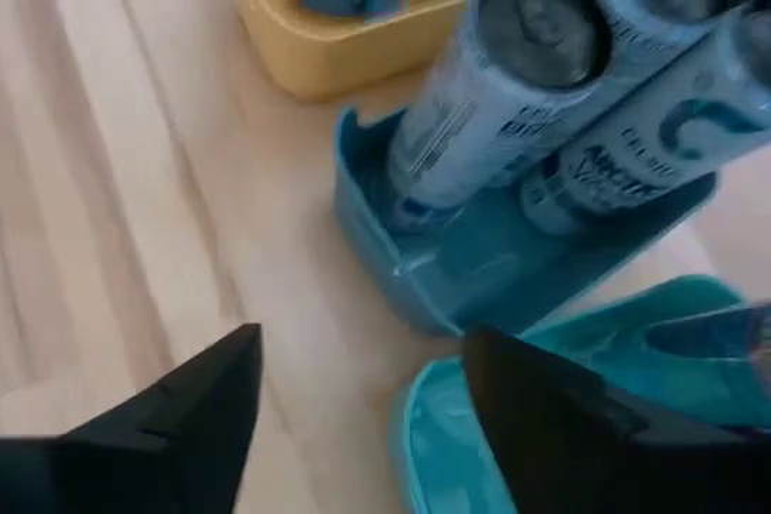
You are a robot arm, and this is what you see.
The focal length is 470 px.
The gripper's remaining advance to be level with the soda can located at (694, 120) is 4.3 inches.
To point straight at the soda can located at (694, 120), the robot's hand shifts in its camera picture up.
To center on the silver can located at (658, 27), the arm must translate right.
In the wrist camera image, pointing straight at the silver can located at (658, 27) requires the gripper to move up.
I need to move sideways to line up with the soda can located at (694, 120), and the move is 5.9 inches to the right.
With the gripper as reference, the teal tray located at (491, 273) sits to the right.
